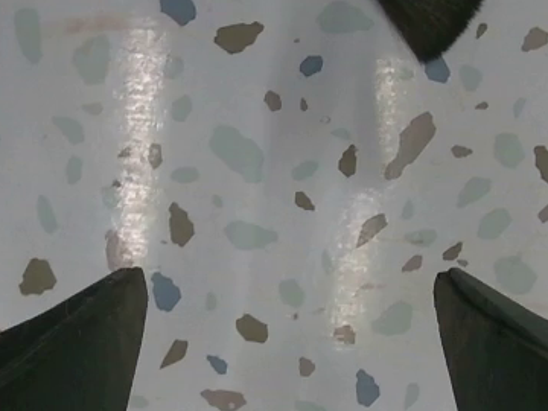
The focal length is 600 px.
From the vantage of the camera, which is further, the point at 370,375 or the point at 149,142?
the point at 370,375

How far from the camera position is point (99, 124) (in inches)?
9.73

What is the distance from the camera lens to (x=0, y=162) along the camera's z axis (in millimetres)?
253

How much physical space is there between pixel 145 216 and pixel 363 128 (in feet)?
0.33

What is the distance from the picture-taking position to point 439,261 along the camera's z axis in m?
0.26

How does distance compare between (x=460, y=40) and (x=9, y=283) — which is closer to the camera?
(x=460, y=40)

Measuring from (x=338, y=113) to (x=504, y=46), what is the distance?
70mm

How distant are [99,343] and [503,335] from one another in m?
0.07

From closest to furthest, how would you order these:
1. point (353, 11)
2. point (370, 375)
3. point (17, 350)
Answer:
point (17, 350), point (353, 11), point (370, 375)

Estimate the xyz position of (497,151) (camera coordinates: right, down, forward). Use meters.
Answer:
(0.092, -0.022, 0.244)

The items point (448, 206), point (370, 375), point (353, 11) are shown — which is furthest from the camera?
point (370, 375)

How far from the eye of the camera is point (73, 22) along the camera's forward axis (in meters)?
0.24

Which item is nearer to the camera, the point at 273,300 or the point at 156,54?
the point at 156,54

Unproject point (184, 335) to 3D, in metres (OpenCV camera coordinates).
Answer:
(-0.040, 0.059, 0.273)

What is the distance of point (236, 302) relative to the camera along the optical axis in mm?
267

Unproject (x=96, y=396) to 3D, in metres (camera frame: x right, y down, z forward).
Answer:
(-0.033, 0.036, 0.113)

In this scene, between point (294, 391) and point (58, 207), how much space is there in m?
0.14

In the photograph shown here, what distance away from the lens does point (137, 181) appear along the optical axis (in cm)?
25.3

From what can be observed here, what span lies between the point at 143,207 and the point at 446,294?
0.504 ft

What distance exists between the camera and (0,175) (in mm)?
255

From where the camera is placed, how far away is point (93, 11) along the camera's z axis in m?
0.23

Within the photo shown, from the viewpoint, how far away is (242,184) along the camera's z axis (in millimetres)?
252

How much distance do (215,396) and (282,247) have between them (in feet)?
0.27
